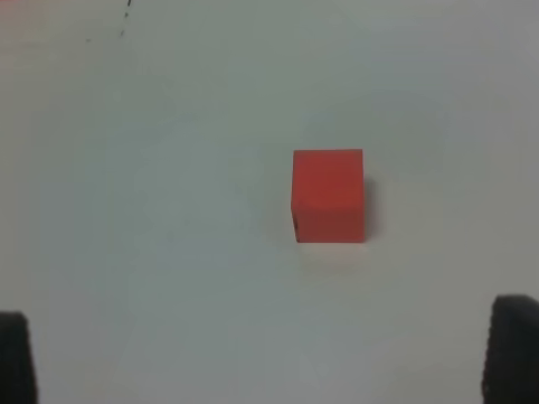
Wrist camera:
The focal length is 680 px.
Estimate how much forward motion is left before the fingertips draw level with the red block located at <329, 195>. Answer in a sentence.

To be level with the red block located at <329, 195>, the gripper must still advance 23.9 centimeters.

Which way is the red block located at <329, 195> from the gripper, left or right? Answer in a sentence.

The red block located at <329, 195> is positioned to the gripper's right.

